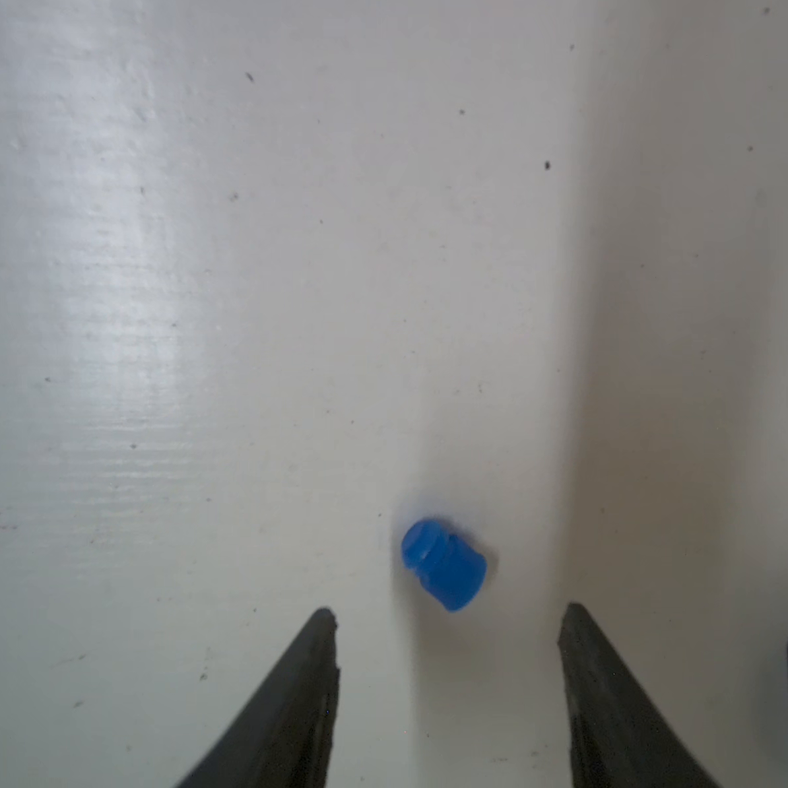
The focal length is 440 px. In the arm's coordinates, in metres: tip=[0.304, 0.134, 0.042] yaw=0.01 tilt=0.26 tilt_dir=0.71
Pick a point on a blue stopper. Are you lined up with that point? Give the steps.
Blue stopper: pixel (449, 569)
Spot straight below the gripper: (421, 552)
Offset right in the picture ≈ 0.007 m
Offset up in the picture ≈ -0.005 m
Picture right, in the arm's axes = (cos(yaw), sin(yaw)) = (cos(0.01), sin(0.01)) = (1.000, 0.010)
Picture up, in the arm's axes = (-sin(yaw), cos(yaw)) = (-0.010, 1.000)
Move = offset right × picture right + offset up × picture up = 0.007 × (1.000, 0.010) + (-0.005) × (-0.010, 1.000) = (0.007, -0.005) m
Target = tip + move = (0.304, 0.134) + (0.007, -0.005) = (0.311, 0.129) m
Length of the move = √(0.007² + (-0.005)²) = 0.009 m
Lined up (within 0.02 m)? 0.009 < 0.02, so yes
